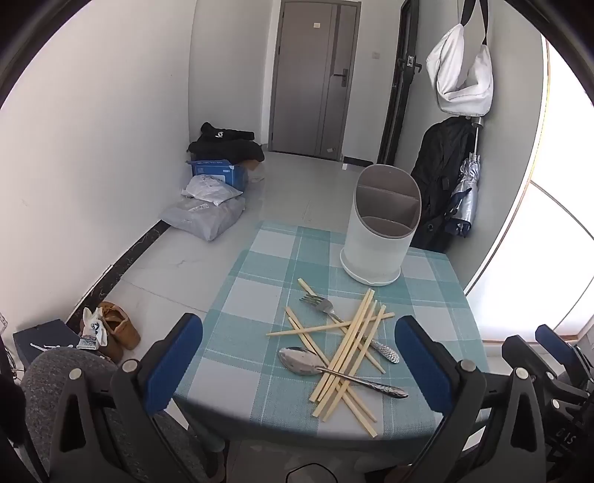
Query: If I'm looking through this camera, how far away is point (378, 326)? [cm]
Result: 29.6
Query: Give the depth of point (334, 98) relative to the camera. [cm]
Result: 199.7
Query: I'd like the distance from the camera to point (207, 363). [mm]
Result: 234
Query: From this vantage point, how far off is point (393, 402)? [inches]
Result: 8.3
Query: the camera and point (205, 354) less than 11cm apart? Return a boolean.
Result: false
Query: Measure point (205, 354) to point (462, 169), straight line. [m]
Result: 0.678
